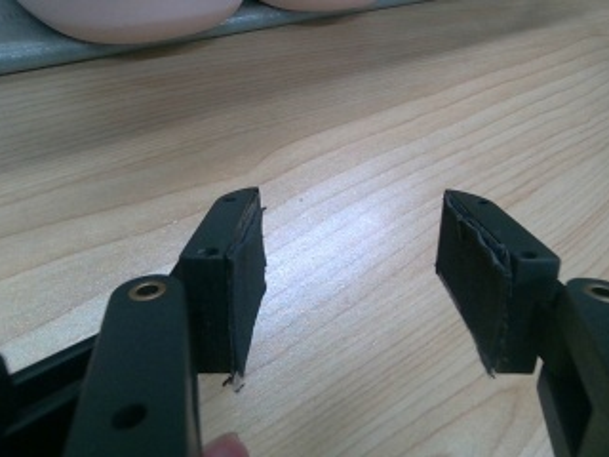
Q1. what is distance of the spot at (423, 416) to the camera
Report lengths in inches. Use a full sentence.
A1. The spot at (423, 416) lies at roughly 5 in from the camera.

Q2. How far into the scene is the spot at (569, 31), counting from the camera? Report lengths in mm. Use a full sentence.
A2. In camera coordinates, the spot at (569, 31) has a depth of 308 mm.

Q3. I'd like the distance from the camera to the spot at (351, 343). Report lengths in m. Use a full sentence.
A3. From the lens, the spot at (351, 343) is about 0.14 m away.

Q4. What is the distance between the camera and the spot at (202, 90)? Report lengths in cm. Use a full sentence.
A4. The distance between the lens and the spot at (202, 90) is 18 cm.

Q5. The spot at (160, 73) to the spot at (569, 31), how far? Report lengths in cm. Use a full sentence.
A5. The spot at (569, 31) lies at a distance from the spot at (160, 73) of about 31 cm.

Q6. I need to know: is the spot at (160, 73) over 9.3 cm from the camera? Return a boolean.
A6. True

